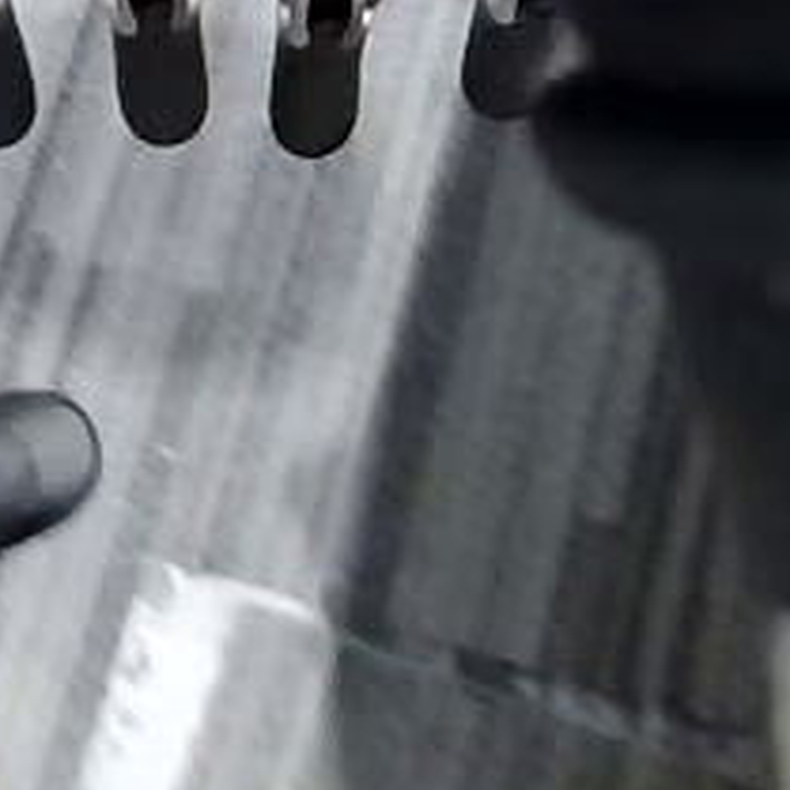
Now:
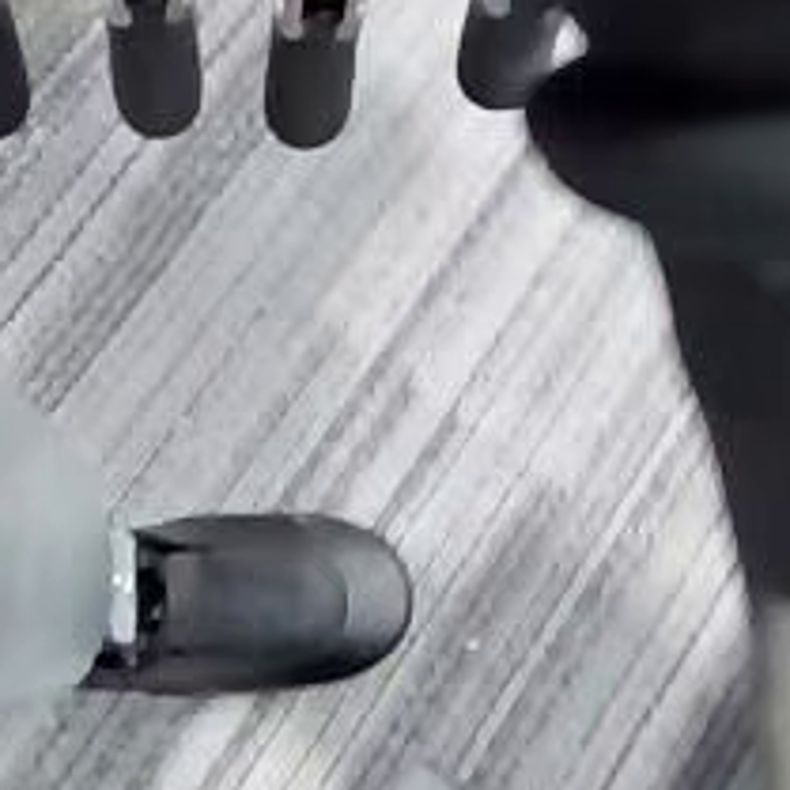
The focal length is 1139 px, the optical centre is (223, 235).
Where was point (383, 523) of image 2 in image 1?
[59, 369]
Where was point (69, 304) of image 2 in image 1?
out of view
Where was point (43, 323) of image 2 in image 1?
out of view
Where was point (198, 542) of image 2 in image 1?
out of view
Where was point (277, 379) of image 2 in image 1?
out of view
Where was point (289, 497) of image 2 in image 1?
out of view
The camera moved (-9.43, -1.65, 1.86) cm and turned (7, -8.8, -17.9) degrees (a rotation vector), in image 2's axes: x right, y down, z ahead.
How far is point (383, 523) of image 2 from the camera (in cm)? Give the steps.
In image 1: (59, 369)
Lens distortion: small
With the camera's turn undone = (59, 369) rotated by (-7, 8.8, 17.9) degrees = (176, 477)
Shift in x = 176 − 383 = -207 px
Pixels from centre = 176 − 223 = -47 px
Depth = (focal length × move right − pixels from centre × move ahead) / shift = (1139 × (-9.43) − (-47) × 1.86) / (-207) = (-10740.77 − (-87.42)) / (-207) = -10653.35 / (-207) = 51.5 cm
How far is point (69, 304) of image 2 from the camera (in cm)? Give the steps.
In image 1: out of view, so can't triangulate
Depth by eye ≈ 53.4 cm
